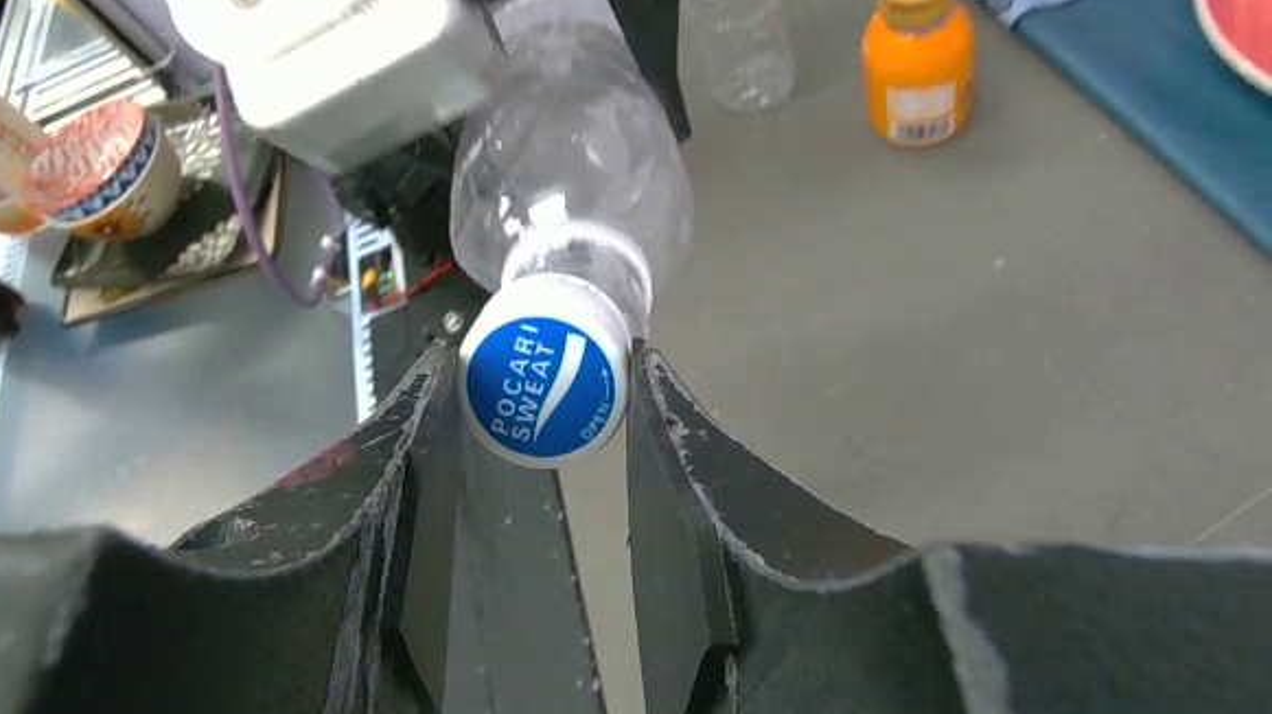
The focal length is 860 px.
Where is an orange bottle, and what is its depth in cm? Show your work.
Position in the image: (918, 36)
Opposite edges: (863, 49), (973, 49)
Apparent span = 973 - 863 = 110 px
Actual span ≈ 6.0 cm
Depth = focal length · actual span / apparent span = 860 · 6.0 / 110 = 46.9 cm
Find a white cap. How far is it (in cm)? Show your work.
Position in the image: (544, 353)
Opposite edges: (546, 274), (546, 467)
Apparent span = 467 - 274 = 193 px
Actual span ≈ 3.2 cm
Depth = focal length · actual span / apparent span = 860 · 3.2 / 193 = 14.3 cm
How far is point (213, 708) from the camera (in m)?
0.042
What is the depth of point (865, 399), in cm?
48.1
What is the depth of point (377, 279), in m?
0.643
